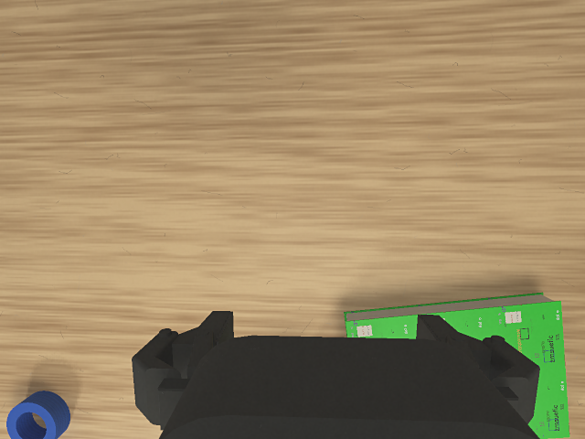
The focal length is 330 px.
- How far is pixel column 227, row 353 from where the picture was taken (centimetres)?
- About 8.8 cm.
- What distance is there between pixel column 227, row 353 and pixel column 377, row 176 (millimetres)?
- I'd say 237 mm.
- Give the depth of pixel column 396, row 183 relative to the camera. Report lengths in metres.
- About 0.293 m from the camera.
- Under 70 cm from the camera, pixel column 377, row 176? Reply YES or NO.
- YES
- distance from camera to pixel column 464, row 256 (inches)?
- It's 11.6 in away.
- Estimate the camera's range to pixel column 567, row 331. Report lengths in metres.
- 0.294 m from the camera.
